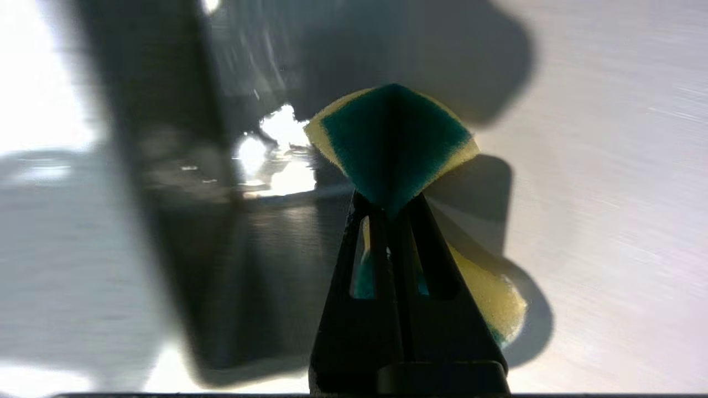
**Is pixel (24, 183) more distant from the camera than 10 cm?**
Yes

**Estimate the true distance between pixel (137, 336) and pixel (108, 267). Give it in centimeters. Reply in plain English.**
The vector from pixel (137, 336) to pixel (108, 267) has a length of 3.8 cm.

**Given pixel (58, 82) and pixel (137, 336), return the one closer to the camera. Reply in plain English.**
Of pixel (58, 82) and pixel (137, 336), the lower depth value goes to pixel (58, 82).

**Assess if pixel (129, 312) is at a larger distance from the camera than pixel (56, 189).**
Yes

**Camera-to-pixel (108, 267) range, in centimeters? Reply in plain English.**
The distance from the camera to pixel (108, 267) is 15.4 cm.

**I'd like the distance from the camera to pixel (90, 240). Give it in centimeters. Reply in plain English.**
From the viewpoint of this photo, pixel (90, 240) is 14.9 cm away.

